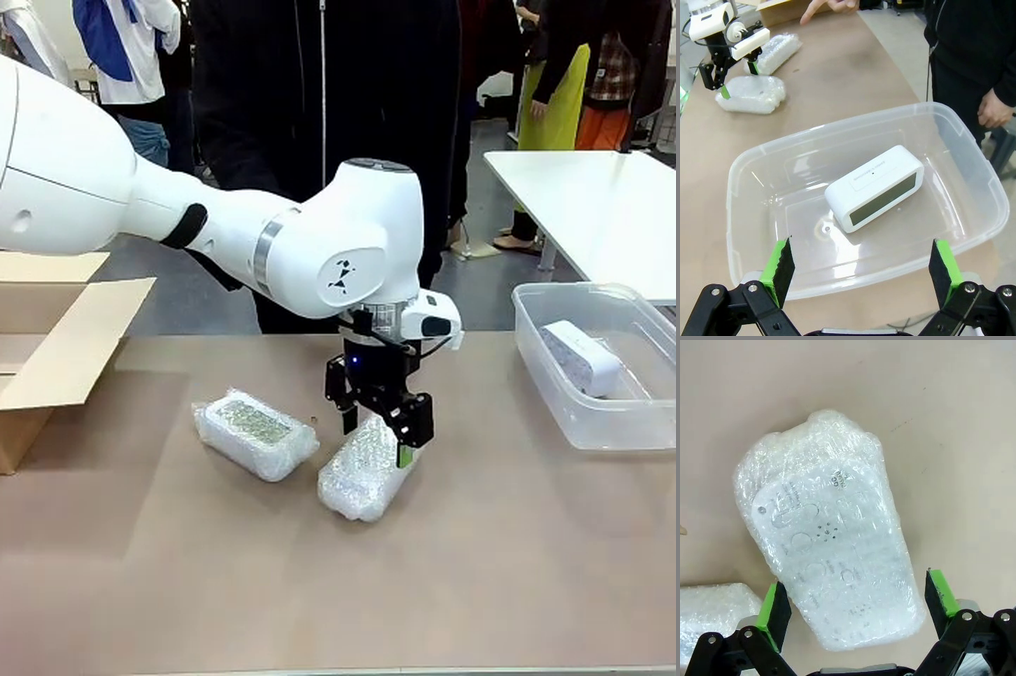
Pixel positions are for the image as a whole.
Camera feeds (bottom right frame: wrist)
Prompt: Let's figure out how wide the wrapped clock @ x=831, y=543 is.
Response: About 78 mm.

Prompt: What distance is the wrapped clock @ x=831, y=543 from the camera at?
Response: About 135 mm.

